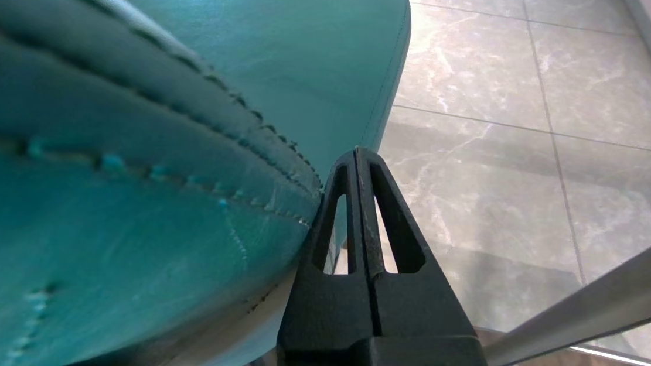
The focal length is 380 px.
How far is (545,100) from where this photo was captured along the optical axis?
1160mm

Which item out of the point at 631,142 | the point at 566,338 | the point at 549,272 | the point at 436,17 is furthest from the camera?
the point at 436,17

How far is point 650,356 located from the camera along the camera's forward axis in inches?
28.81

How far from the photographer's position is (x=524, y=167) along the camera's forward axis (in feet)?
3.279

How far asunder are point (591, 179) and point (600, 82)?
1.455 ft

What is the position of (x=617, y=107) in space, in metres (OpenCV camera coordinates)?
(0.905, -0.234, 1.156)

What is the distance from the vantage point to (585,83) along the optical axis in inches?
47.90

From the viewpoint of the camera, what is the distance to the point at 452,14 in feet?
4.649

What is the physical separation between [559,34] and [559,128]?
50.9 cm

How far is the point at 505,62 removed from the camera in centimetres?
126.1

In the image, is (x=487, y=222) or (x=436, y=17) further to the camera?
(x=436, y=17)

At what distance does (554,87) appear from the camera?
1.195 metres

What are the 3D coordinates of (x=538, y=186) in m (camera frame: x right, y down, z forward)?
(0.547, 0.009, 0.964)

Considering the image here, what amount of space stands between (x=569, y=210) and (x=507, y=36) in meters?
0.732

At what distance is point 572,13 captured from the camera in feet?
4.760

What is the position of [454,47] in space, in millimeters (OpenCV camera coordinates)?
(449, -471, 1297)

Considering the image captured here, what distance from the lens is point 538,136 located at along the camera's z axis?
3.504 ft

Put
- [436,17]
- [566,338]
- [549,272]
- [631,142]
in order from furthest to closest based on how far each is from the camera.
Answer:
[436,17], [631,142], [549,272], [566,338]

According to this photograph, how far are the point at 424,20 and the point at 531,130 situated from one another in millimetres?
592

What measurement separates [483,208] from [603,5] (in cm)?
120.5

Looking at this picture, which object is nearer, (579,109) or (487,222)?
(487,222)

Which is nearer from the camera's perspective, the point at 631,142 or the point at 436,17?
the point at 631,142

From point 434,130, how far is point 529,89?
389 millimetres
